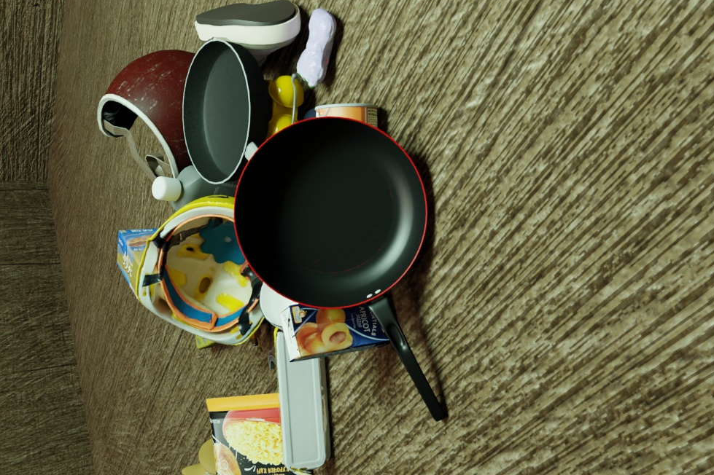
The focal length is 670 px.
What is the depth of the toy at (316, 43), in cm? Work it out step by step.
Opposite edges: (327, 11), (307, 84)
True size: about 10.2 cm
Size in the image = sqrt((327 - 307)^2 + (84 - 11)^2) = 76 px
Distance from the camera = focal length * true size / size in the image = 670 * 10.2 / 76 = 89.9 cm
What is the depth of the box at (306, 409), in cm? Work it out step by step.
Opposite edges: (282, 332), (291, 468)
True size: about 19.5 cm
Size in the image = sqrt((291 - 282)^2 + (468 - 332)^2) = 136 px
Distance from the camera = focal length * true size / size in the image = 670 * 19.5 / 136 = 96.1 cm
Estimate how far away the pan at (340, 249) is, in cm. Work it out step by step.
Opposite edges: (293, 124), (442, 419)
True size: about 36.7 cm
Size in the image = sqrt((442 - 293)^2 + (419 - 124)^2) = 330 px
Distance from the camera = focal length * true size / size in the image = 670 * 36.7 / 330 = 74.5 cm
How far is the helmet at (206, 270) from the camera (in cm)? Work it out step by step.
Opposite edges: (212, 195), (212, 342)
True size: about 22.4 cm
Size in the image = 342 - 195 = 147 px
Distance from the camera = focal length * true size / size in the image = 670 * 22.4 / 147 = 102.1 cm
